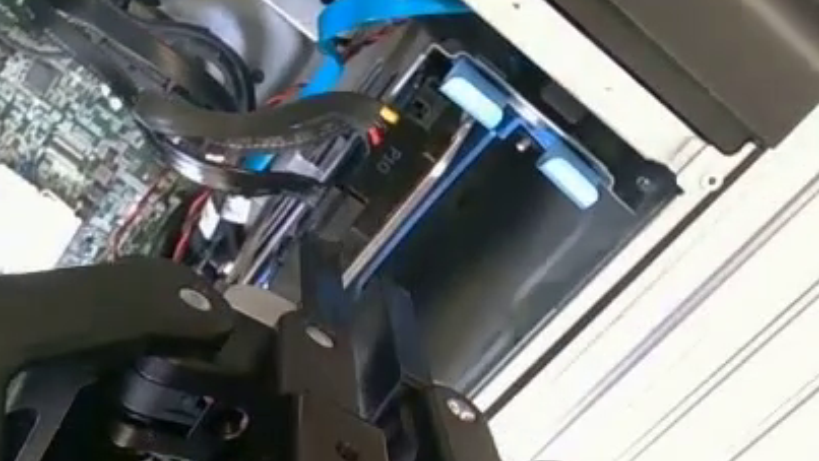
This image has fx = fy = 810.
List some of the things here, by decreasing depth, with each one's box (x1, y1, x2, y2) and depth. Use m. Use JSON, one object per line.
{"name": "black cable", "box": [144, 20, 258, 112], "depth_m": 0.321}
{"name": "black cable", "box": [134, 91, 386, 152], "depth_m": 0.185}

